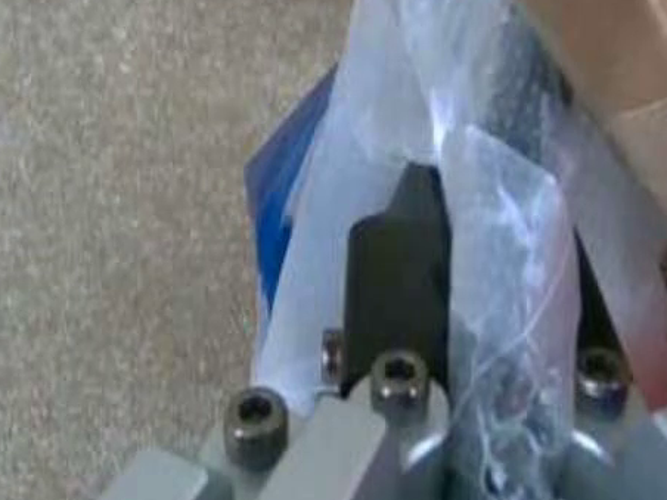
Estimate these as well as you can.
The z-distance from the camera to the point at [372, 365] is 10.4 cm.
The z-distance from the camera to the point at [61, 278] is 41.0 cm.
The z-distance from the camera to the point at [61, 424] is 39.4 cm.
